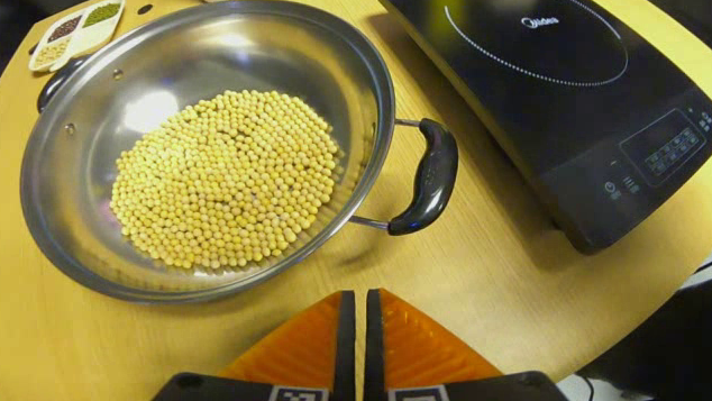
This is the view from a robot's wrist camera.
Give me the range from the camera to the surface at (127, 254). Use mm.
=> Somewhere near 217mm.
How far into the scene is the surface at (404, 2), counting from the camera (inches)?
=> I'd estimate 12.0in.
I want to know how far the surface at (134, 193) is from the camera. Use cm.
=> The surface at (134, 193) sits about 25.2cm away.
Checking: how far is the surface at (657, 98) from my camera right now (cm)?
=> 23.3cm or so.
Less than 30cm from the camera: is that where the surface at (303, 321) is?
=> Yes.
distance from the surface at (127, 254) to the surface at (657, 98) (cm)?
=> The distance is about 46.2cm.
